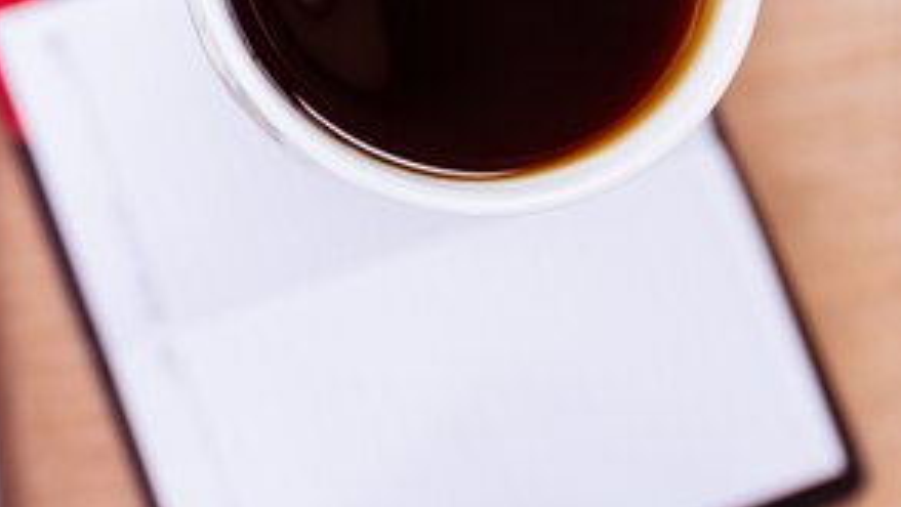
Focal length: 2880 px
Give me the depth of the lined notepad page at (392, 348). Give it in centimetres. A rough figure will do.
65 centimetres
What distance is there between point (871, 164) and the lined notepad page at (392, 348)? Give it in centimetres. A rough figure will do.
12 centimetres
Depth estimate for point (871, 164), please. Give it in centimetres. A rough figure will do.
68 centimetres
